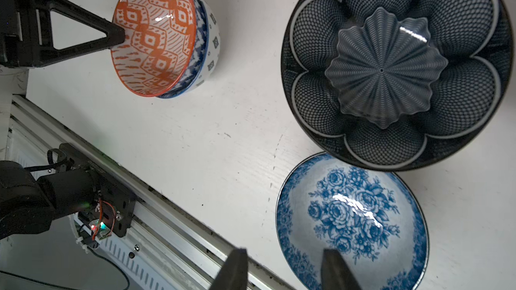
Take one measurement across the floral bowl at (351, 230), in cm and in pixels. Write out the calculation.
Real size ≈ 11.7 cm
Edges: (275, 211), (428, 257)
Size in the image = √((428 - 275)² + (257 - 211)²) = 160 px
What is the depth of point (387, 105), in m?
0.175
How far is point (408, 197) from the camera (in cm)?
18.5
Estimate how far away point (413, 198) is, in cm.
17.7
